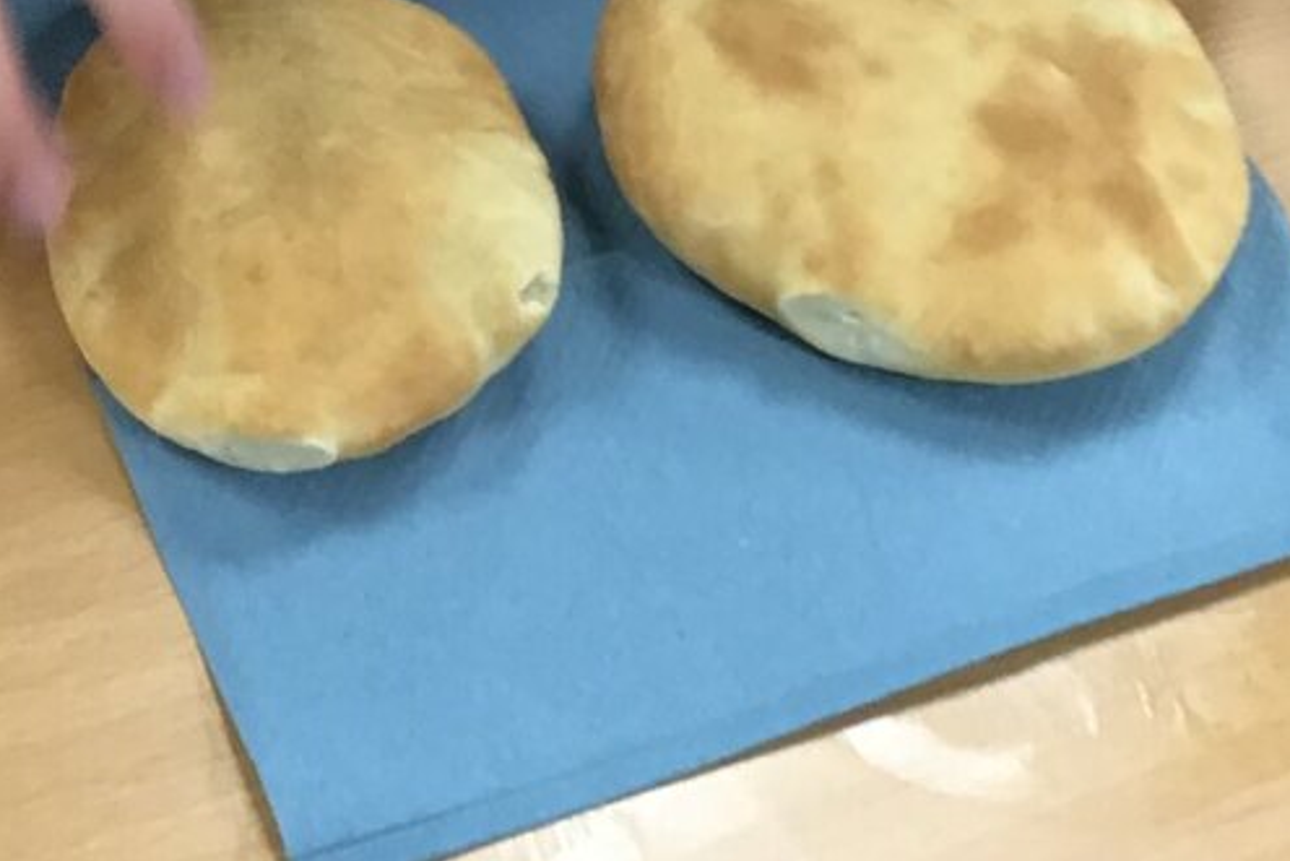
For this image, determine the depth of the blue paper napkin. Give it in centimeters. Use a full sentence.
The camera depth at the blue paper napkin is 66 centimeters.
